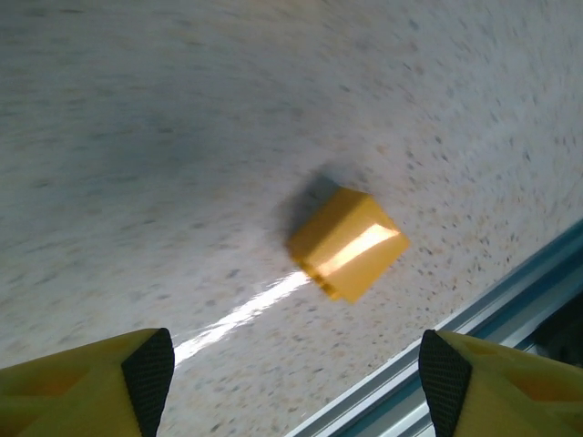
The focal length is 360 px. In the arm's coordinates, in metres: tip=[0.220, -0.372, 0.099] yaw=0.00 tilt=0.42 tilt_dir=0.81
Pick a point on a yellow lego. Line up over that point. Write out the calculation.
Yellow lego: at (346, 243)
Going straight down, the gripper lands at: (247, 260)
Offset right in the image ≈ 0.037 m
Offset up in the image ≈ 0.014 m
Image right, in the arm's axes = (cos(yaw), sin(yaw)) = (cos(0.00), sin(0.00)) = (1.000, 0.000)
Image up, in the arm's axes = (-sin(yaw), cos(yaw)) = (0.000, 1.000)
Move = offset right × image right + offset up × image up = 0.037 × (1.000, 0.000) + 0.014 × (0.000, 1.000) = (0.037, 0.014) m
Goal = tip + move = (0.220, -0.372) + (0.037, 0.014) = (0.257, -0.358) m
Length of the move = √(0.037² + 0.014²) = 0.040 m
Already lined up (within 0.02 m)? 0.040 ≥ 0.02, so no
